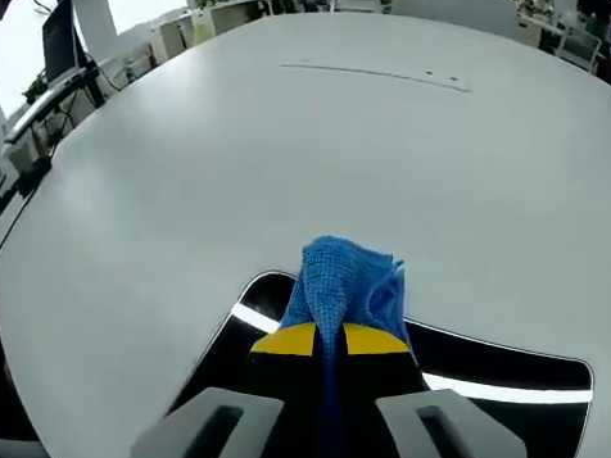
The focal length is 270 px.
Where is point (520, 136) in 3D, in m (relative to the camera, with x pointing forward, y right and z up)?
(0.211, 0.234, 0.095)

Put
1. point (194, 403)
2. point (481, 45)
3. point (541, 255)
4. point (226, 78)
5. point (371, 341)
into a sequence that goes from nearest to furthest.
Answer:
1. point (194, 403)
2. point (371, 341)
3. point (541, 255)
4. point (226, 78)
5. point (481, 45)

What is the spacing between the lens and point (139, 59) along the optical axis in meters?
3.268

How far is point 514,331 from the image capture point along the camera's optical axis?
0.112 meters

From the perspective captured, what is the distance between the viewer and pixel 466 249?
0.492 feet

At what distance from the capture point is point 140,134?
317 mm

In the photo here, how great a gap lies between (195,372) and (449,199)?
201 mm

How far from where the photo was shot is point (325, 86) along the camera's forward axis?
0.313 meters

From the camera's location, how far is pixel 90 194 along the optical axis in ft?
0.818

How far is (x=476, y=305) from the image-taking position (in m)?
0.127

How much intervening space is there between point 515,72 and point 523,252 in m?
0.440

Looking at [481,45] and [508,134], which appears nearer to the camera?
[508,134]

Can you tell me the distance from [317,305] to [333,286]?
1.1 cm

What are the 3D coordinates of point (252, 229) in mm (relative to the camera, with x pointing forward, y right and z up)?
(185, -37, 0)

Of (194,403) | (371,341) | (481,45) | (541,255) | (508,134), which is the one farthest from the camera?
(481,45)

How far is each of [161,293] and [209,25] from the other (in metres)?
3.740

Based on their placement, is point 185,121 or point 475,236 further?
point 185,121

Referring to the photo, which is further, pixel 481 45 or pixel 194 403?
pixel 481 45

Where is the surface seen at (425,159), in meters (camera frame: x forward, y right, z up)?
(0.205, 0.101, 0.057)

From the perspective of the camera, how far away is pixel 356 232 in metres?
0.171

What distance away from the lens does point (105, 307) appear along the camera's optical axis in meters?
0.158

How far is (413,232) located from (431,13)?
93.9 centimetres

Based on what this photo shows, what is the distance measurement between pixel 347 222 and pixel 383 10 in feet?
6.599
